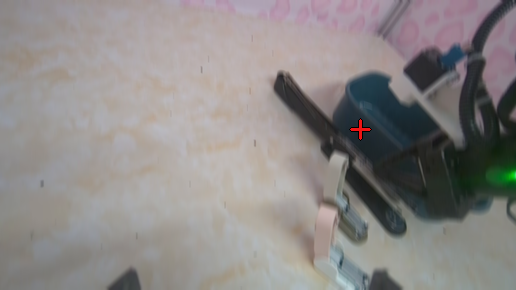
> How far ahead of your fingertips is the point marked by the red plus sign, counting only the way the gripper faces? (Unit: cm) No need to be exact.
Still 27 cm.
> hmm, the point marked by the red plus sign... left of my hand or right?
Hmm, right.
